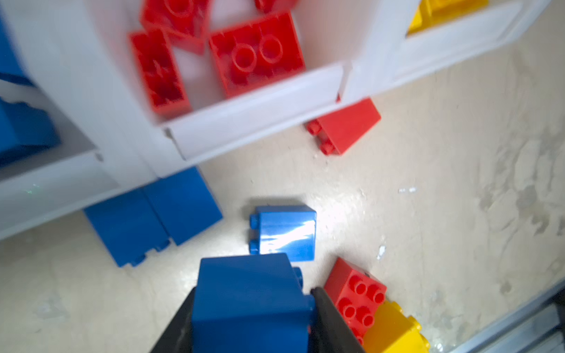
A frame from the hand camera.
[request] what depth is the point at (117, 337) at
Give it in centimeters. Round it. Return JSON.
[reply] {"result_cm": 14}
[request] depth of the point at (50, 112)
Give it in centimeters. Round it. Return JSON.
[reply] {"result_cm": 12}
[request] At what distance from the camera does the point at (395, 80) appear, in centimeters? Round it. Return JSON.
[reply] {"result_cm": 14}
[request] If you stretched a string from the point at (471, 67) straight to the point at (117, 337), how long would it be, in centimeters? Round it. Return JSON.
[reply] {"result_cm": 31}
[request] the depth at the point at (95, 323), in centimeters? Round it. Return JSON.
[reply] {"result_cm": 14}
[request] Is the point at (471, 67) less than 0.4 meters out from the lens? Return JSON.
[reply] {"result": true}
